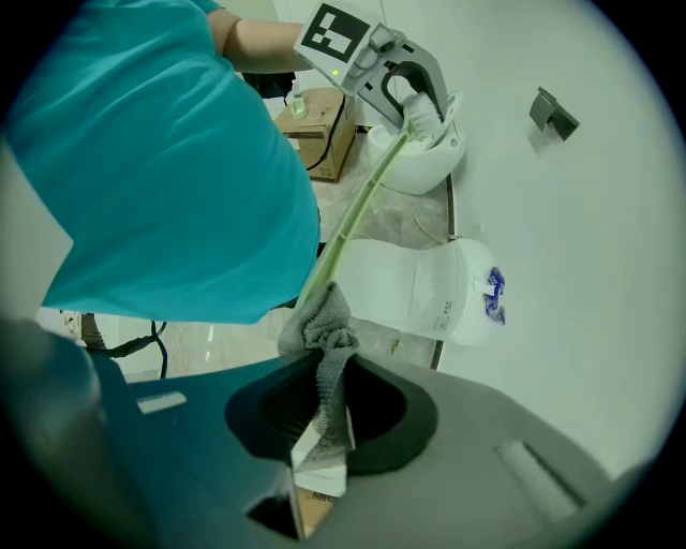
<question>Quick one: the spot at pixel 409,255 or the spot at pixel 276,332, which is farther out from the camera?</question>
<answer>The spot at pixel 276,332</answer>
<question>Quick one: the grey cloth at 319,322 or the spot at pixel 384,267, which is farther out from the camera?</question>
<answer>The spot at pixel 384,267</answer>
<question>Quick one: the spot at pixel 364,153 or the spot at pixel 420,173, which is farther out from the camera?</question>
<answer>The spot at pixel 364,153</answer>
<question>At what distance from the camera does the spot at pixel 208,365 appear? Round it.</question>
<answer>~112 centimetres</answer>
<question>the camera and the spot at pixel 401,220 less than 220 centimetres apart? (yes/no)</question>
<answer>Yes</answer>
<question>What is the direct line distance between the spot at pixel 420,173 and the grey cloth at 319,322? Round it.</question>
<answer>~131 centimetres</answer>
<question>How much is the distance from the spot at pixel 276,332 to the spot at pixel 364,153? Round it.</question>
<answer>~168 centimetres</answer>
